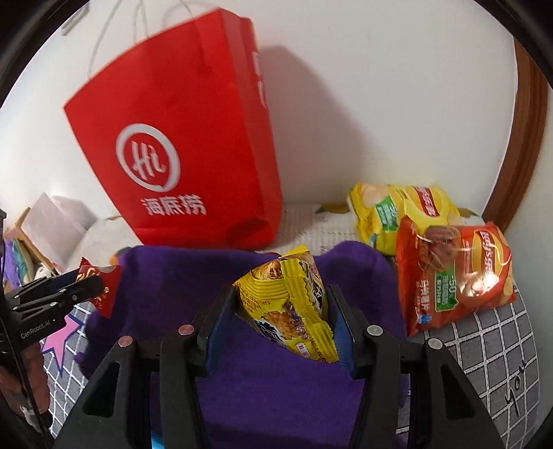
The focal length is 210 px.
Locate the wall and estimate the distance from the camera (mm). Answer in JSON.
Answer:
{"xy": [322, 115], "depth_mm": 251}

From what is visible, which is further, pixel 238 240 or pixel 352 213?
pixel 352 213

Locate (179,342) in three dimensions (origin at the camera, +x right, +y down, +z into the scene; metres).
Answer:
(-0.038, 0.040, 0.066)

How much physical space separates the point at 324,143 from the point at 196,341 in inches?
11.36

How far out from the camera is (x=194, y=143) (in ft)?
0.537

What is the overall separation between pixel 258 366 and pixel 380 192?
0.246 m

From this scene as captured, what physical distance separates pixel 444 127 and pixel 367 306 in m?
0.298

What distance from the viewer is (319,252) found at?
27.1cm

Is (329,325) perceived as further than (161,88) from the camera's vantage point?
No

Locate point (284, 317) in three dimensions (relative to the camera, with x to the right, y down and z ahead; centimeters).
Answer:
(0.2, 3.6, 9.0)

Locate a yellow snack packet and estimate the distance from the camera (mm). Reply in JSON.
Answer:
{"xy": [290, 311], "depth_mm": 89}

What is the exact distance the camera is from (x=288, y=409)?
0.465ft

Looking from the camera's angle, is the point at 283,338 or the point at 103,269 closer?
the point at 283,338

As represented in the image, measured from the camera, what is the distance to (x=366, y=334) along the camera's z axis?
0.070 meters

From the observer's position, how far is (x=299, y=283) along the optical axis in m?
0.090

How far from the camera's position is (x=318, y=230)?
298 mm

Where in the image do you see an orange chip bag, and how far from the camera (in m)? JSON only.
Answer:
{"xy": [453, 273], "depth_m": 0.159}

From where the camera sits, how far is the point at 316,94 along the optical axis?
230mm

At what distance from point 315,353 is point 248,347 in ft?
0.395

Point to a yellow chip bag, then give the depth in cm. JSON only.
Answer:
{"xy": [397, 214], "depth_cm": 22.4}

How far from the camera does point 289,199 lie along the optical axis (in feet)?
1.146
